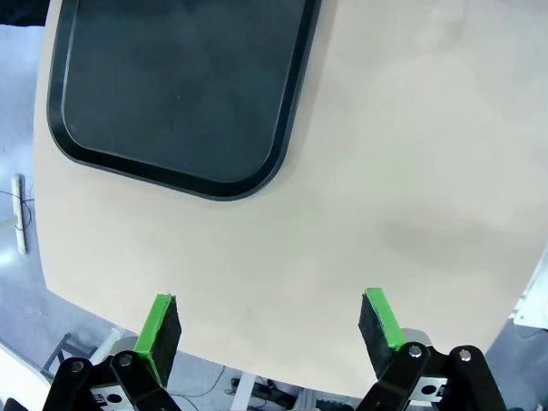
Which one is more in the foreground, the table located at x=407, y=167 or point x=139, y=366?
That would be point x=139, y=366.

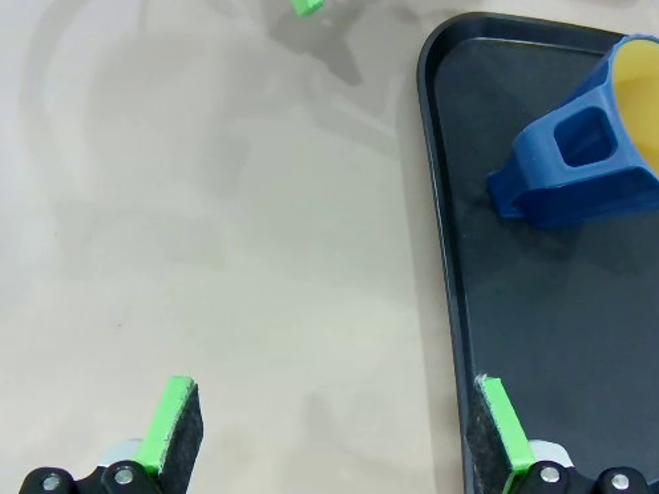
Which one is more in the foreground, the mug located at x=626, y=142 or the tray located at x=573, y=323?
That would be the mug.

